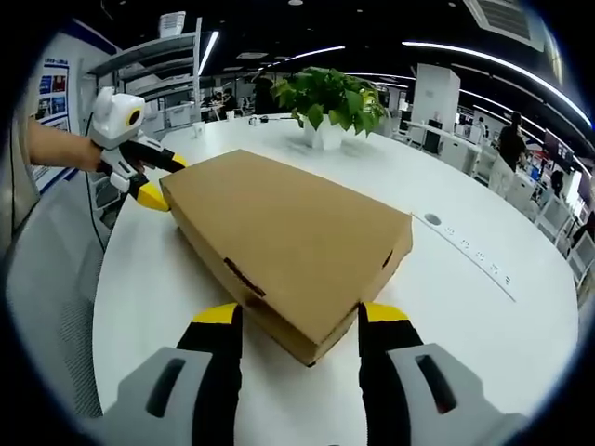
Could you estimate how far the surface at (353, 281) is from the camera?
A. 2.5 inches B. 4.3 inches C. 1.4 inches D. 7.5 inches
B.
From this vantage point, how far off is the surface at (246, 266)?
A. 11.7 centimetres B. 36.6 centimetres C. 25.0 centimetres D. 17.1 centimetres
A.
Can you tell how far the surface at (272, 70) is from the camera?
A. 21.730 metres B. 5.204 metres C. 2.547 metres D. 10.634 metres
B.
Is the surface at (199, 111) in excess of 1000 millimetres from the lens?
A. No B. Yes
B.
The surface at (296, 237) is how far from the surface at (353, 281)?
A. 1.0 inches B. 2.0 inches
B.
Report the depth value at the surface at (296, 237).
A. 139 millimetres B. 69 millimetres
A.
